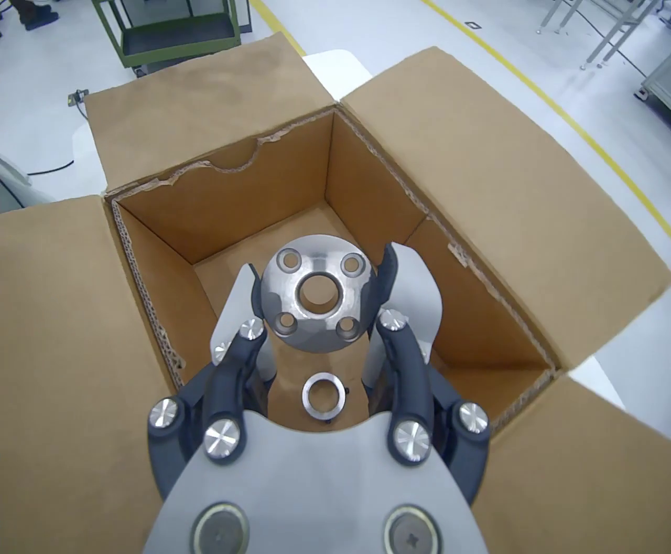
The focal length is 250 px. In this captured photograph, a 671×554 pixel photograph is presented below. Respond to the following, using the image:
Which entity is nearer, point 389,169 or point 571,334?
point 571,334

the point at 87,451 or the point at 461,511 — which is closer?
the point at 461,511

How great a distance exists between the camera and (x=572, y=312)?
0.17 meters

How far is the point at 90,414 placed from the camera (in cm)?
13.1

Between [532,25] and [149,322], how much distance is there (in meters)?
3.21

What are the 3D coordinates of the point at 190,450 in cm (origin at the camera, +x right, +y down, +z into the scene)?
(-3.6, 4.9, 6.3)

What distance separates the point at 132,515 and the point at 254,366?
0.13 meters

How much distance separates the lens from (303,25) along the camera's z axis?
1.60m

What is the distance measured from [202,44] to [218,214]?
62.05 inches

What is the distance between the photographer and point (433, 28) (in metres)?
1.67

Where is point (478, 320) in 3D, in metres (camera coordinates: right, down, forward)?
(0.131, 0.046, 0.211)

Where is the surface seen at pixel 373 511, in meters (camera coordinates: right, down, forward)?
(0.009, 0.048, 0.046)

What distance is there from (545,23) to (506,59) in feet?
2.62

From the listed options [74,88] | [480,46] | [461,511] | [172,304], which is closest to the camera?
[461,511]

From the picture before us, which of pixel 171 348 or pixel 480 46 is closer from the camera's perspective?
pixel 171 348

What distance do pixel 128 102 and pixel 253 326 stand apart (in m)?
0.28

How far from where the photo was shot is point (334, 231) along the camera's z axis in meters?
0.37

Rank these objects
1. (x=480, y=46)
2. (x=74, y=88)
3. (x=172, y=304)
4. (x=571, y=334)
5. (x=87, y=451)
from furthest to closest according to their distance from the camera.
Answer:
(x=480, y=46), (x=74, y=88), (x=172, y=304), (x=571, y=334), (x=87, y=451)

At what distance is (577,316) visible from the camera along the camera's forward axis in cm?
16.7

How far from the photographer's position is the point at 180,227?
0.850 ft

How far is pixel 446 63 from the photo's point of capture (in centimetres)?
23.6

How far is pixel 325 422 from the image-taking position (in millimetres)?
280

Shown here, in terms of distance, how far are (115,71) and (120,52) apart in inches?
10.26
